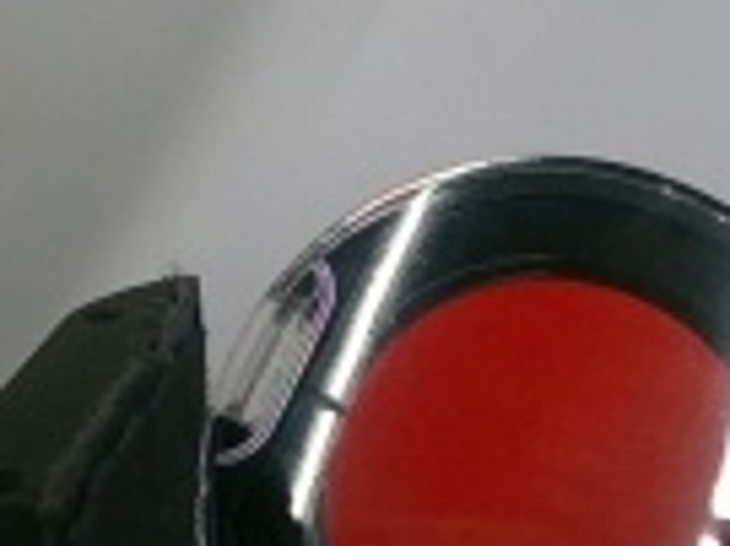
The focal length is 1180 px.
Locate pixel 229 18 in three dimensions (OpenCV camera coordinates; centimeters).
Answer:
(-2.7, -5.2, 24.5)

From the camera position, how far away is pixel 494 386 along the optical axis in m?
0.087

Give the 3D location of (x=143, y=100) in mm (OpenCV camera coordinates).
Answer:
(-43, -34, 234)

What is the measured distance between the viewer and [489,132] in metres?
0.235

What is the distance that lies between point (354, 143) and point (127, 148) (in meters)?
0.043

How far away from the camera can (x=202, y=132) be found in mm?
232

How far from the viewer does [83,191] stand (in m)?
0.224

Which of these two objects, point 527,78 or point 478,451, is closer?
point 478,451

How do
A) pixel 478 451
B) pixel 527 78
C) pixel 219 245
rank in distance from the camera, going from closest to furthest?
1. pixel 478 451
2. pixel 219 245
3. pixel 527 78

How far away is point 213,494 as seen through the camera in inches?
3.33

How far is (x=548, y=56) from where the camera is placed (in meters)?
0.245

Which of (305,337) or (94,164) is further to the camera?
(94,164)

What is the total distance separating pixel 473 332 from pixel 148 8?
17.5cm

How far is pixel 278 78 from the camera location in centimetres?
23.8

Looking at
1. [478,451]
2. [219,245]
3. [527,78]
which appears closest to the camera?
[478,451]

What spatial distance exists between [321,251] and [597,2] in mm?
179

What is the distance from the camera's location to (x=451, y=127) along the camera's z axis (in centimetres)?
23.4

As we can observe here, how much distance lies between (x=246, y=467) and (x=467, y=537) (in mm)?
17

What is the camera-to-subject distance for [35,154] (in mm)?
227

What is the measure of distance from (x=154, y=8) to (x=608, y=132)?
9.6 cm

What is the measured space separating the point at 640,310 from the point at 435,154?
5.72 inches

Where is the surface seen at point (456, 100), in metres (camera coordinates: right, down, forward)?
(0.019, -0.035, 0.238)
